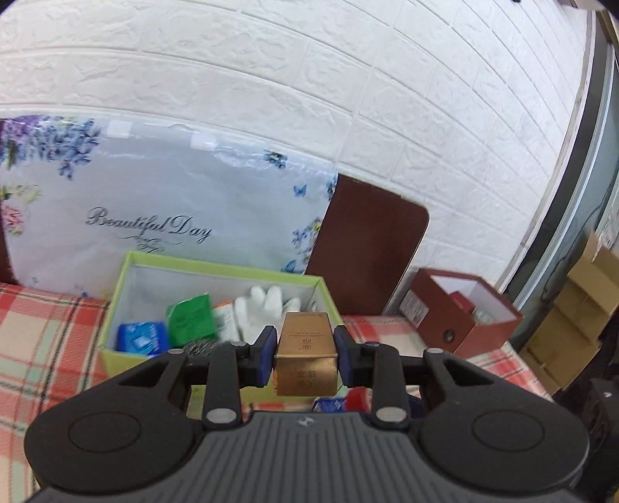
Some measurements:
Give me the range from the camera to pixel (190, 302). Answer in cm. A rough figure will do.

33 cm

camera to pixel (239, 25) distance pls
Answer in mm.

247 mm

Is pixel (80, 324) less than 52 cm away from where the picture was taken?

Yes

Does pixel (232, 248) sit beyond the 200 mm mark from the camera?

Yes

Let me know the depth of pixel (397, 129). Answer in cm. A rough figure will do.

39 cm

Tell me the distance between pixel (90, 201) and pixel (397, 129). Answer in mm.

439 mm

